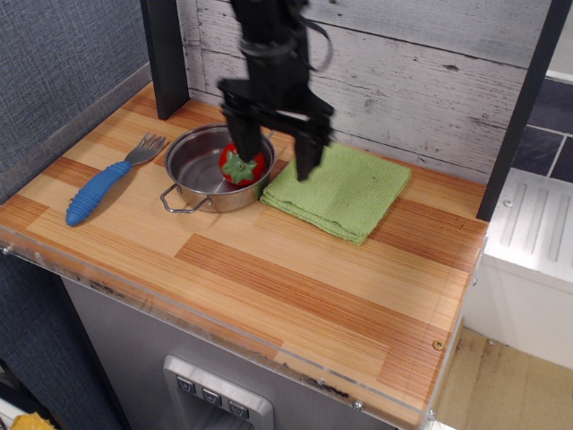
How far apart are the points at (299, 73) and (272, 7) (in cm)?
6.6
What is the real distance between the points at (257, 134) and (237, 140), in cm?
2.3
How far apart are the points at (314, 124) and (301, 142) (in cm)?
1.8
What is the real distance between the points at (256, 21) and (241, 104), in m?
0.084
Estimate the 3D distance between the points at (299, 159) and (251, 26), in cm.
10.6
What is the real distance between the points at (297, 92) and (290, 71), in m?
0.022
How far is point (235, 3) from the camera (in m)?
0.369
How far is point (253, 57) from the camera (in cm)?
37.3
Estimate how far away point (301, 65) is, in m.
0.408
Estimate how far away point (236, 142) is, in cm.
45.1
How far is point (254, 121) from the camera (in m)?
0.436
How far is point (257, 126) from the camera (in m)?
0.460
